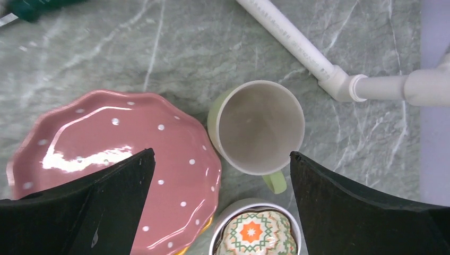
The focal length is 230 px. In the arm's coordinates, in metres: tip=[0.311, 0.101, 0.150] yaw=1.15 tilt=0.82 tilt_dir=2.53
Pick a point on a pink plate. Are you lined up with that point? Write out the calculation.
Pink plate: pixel (91, 133)
Spot straight below the gripper: (209, 142)
Gap right in the picture ≈ -0.112 m
Gap up in the picture ≈ 0.008 m
Picture right, in the arm's axes = (cos(yaw), sin(yaw)) = (cos(1.15), sin(1.15)) = (0.408, 0.913)
Picture up, in the arm's axes = (-sin(yaw), cos(yaw)) = (-0.913, 0.408)
Move = gap right × picture right + gap up × picture up = -0.112 × (0.408, 0.913) + 0.008 × (-0.913, 0.408) = (-0.053, -0.099) m
Target = tip + move = (0.311, 0.101) + (-0.053, -0.099) = (0.258, 0.002) m
Length of the move = √((-0.053)² + (-0.099)²) = 0.112 m
Lined up (within 0.02 m)? 0.112 ≥ 0.02, so no
